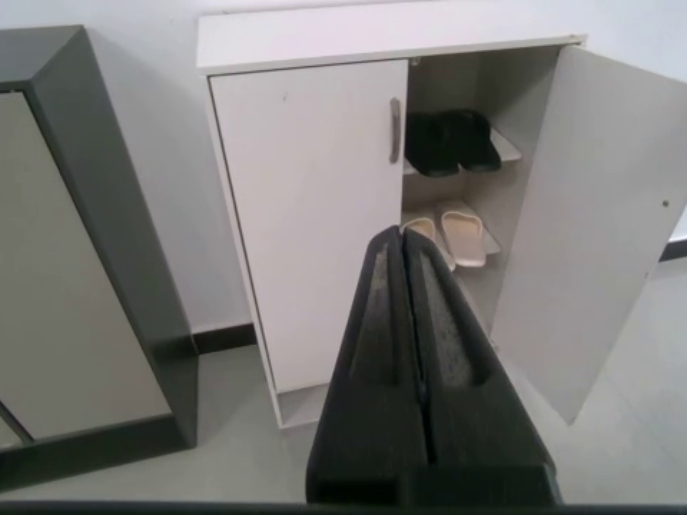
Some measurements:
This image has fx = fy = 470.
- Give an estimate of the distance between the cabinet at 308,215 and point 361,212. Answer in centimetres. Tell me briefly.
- approx 8.0 centimetres
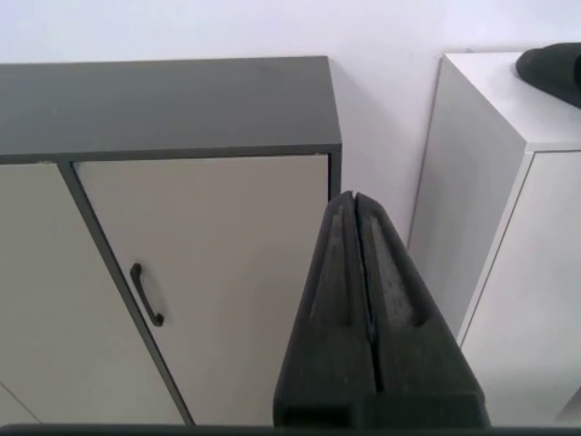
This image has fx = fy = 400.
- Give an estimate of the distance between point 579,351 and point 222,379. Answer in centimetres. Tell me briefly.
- approx 55.1 centimetres
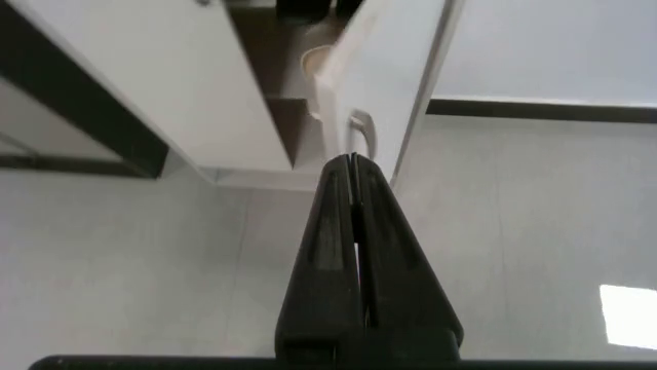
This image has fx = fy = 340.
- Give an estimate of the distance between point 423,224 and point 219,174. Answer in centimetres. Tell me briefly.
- approx 61.3 centimetres
